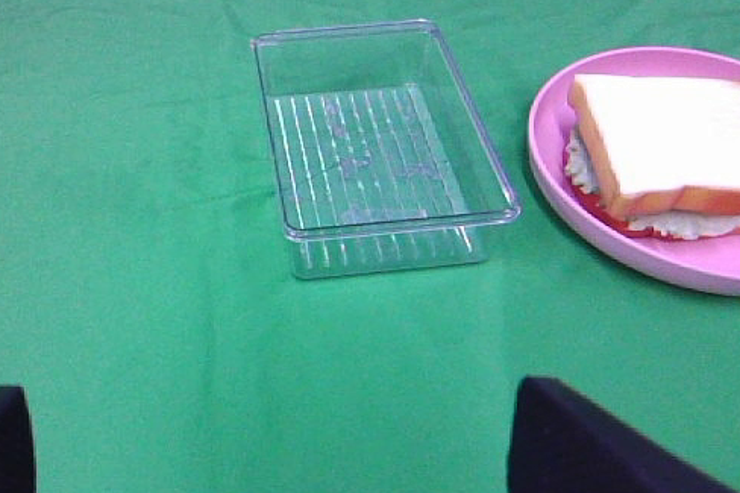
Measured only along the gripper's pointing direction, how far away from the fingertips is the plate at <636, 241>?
~31.8 cm
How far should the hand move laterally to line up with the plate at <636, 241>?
22.5 cm to the right
